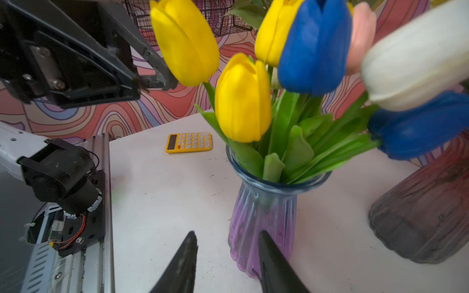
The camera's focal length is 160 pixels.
Operator: To get the yellow calculator sliding toward the purple vase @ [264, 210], which side of it do I hit, left or right, camera view?
(1) left
(2) right
Robot: (1)
Operator: If the robot grabbed the yellow calculator when it meant to grab the purple vase, did it err to the right or left?
(1) right
(2) left
Robot: (2)
